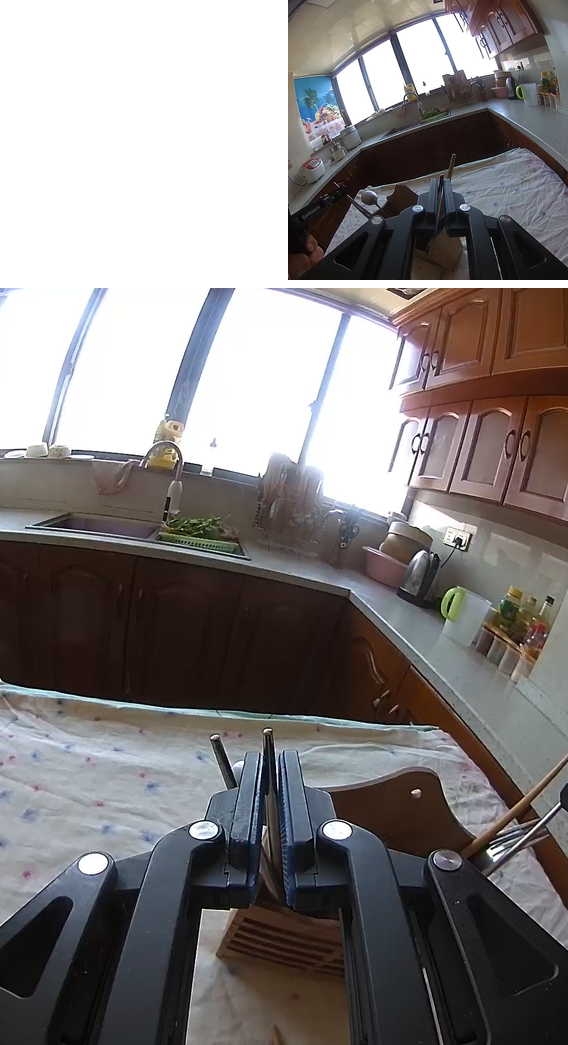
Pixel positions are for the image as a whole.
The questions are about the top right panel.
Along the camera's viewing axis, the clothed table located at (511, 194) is 10.9 inches out.
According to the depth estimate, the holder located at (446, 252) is 5.8 inches from the camera.
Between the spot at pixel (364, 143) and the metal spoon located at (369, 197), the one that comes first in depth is the metal spoon located at (369, 197).
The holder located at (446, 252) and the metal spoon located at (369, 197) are 6.9 inches apart.
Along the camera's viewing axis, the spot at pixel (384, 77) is 71.3 inches out.
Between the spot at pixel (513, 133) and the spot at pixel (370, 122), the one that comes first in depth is the spot at pixel (513, 133).
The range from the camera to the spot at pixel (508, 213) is 9.0 inches.
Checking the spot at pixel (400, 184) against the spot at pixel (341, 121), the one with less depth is the spot at pixel (400, 184).
